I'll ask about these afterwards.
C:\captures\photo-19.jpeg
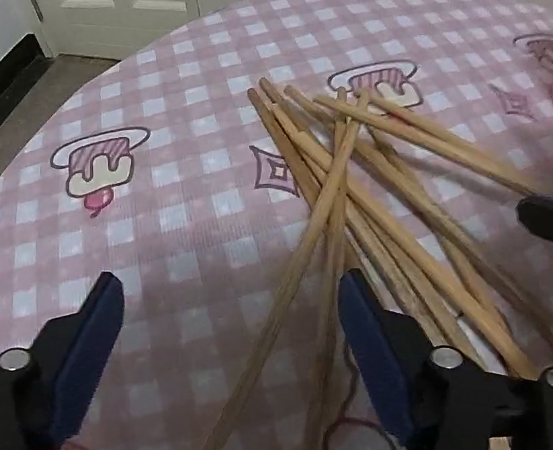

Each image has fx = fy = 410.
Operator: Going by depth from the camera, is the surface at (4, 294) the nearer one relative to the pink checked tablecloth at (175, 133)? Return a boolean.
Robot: True
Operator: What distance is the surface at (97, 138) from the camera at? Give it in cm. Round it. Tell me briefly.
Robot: Its depth is about 20 cm.
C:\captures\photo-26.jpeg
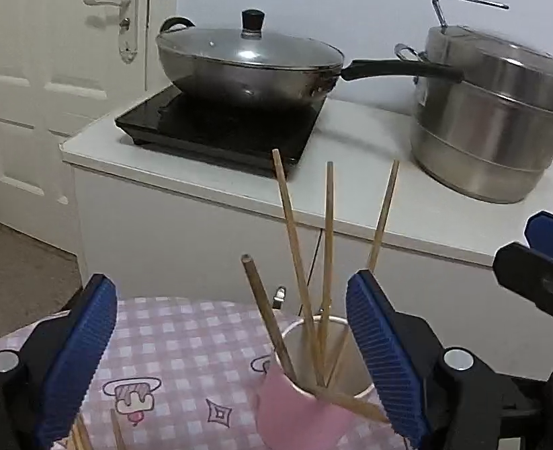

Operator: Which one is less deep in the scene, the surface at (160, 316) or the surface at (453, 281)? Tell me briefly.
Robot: That's the surface at (160, 316).
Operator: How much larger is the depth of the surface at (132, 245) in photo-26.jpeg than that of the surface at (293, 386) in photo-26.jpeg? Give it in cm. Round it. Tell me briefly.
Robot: 36 cm, approximately.
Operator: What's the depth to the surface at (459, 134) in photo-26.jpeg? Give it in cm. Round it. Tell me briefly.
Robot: It's roughly 58 cm from the lens.
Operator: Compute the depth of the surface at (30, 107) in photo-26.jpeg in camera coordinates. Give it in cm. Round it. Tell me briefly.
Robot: Roughly 114 cm from the viewpoint.
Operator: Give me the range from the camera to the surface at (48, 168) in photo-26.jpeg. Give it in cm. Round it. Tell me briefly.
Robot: Looks like 126 cm.
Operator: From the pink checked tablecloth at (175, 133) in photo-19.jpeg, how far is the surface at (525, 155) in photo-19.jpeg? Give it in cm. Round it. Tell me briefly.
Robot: Looks like 18 cm.
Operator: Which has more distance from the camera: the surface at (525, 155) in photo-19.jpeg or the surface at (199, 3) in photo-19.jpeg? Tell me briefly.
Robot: The surface at (199, 3) in photo-19.jpeg sits farther back.
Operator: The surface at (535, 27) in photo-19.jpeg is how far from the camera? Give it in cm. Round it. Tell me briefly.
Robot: I'd estimate 24 cm.
